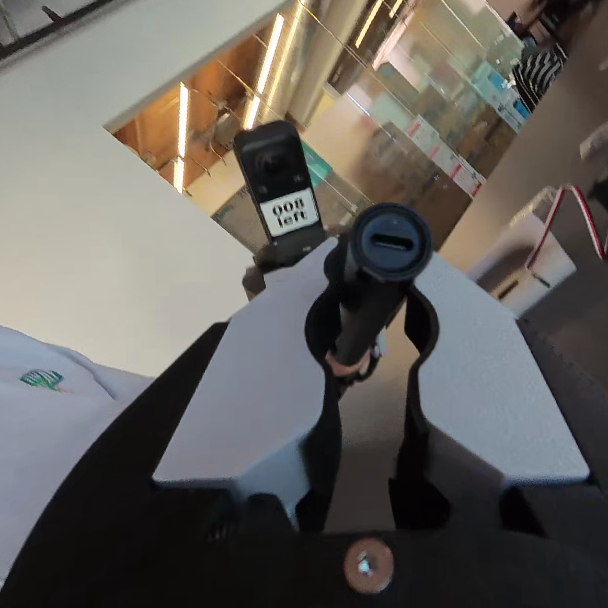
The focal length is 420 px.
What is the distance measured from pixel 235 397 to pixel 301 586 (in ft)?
0.116

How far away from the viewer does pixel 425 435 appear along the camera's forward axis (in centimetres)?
7.0

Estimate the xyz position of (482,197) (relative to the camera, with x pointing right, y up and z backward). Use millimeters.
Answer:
(243, 144, -526)

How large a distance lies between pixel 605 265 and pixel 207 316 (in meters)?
2.295

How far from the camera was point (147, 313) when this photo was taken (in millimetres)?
2349

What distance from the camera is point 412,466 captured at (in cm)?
26.0

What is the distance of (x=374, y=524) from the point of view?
263mm

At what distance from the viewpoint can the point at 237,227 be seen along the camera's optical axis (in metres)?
2.642

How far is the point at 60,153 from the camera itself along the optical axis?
7.778 feet

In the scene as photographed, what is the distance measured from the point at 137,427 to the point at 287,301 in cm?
4.0

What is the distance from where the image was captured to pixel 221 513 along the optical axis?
6.6 cm

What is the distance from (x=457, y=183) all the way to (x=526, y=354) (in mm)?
3471

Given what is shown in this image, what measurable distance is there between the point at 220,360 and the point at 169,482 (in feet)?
0.084

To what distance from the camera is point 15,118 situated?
2.346 metres

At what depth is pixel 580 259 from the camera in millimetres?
251

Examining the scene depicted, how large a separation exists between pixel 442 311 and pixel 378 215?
0.026 meters

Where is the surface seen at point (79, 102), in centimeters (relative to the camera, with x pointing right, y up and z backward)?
(-118.1, 110.6, -244.7)

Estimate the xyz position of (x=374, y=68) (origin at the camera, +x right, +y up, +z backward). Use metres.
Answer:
(0.565, 1.875, -3.153)
